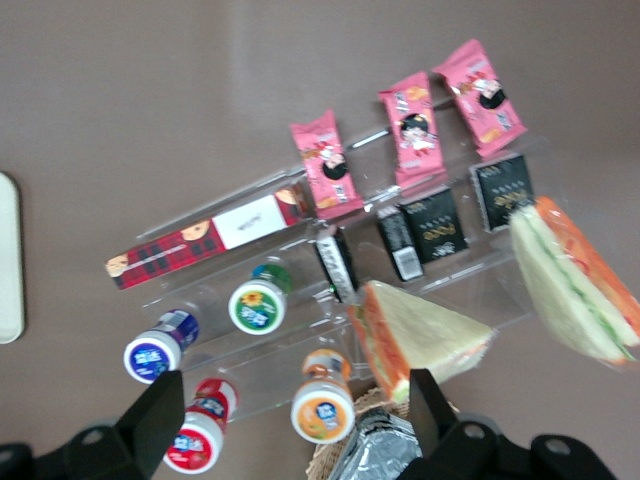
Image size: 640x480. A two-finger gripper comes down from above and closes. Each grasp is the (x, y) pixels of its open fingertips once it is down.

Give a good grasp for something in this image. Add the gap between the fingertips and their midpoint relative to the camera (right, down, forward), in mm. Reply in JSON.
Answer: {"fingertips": [[383, 140], [438, 125]], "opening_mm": 69, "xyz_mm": [106, -132, 473]}

